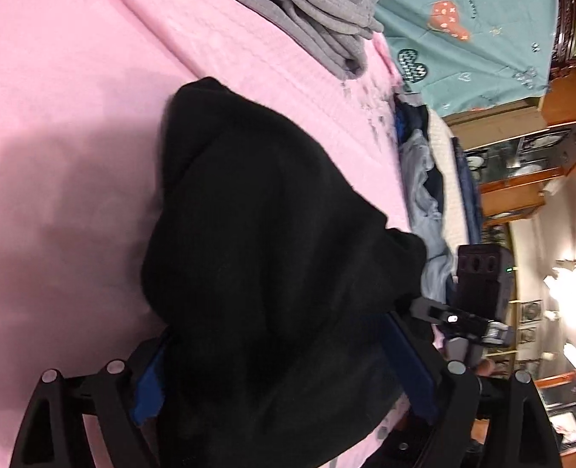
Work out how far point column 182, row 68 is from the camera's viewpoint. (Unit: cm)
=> Approximately 13.3 cm.
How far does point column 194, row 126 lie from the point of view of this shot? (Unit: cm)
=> Point column 194, row 126 sits about 11.4 cm away.
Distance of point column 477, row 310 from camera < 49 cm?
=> Yes
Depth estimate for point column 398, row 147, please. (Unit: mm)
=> Roughly 546 mm.
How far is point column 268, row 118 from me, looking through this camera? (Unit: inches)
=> Its depth is about 4.6 in.
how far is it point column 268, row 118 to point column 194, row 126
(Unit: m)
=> I'd say 0.036 m.
